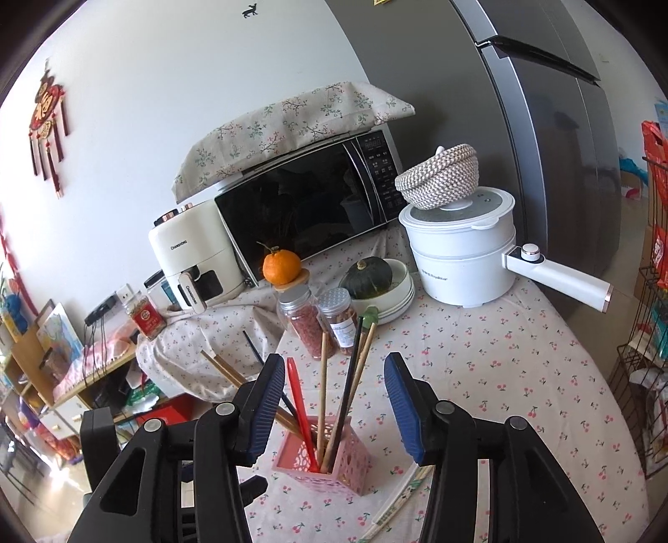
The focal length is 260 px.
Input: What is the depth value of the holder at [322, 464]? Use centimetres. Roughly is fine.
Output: approx. 25 centimetres
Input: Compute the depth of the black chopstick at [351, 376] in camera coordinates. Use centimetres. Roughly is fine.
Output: approx. 22 centimetres
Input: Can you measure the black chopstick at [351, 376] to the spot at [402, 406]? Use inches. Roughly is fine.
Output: approx. 5 inches
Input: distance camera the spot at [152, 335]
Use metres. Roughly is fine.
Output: approx. 0.65 metres
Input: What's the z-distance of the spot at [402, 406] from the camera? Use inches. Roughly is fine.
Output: approx. 3 inches
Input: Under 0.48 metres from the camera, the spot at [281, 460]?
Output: yes
